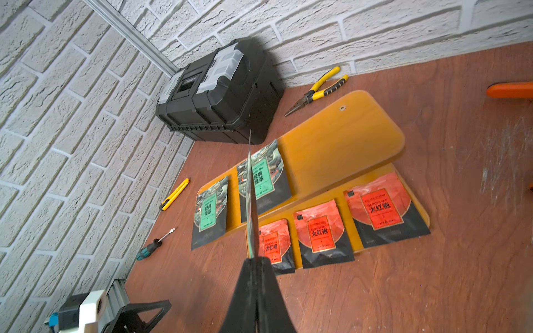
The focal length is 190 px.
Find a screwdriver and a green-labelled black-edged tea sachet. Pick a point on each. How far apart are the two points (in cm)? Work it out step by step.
Screwdriver: at (148, 250), depth ≈ 60.0 cm
Green-labelled black-edged tea sachet: at (211, 200), depth ≈ 29.3 cm
Difference in the image plane ≈ 34.5 cm
Depth difference = 60.0 - 29.3 = 30.7 cm
Straight-line distance = sqrt(difference in the image plane^2 + depth difference^2) = sqrt(34.5^2 + 30.7^2) = 46.2 cm
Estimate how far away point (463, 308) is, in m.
0.204
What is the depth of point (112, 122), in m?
0.635
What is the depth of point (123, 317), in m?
0.342
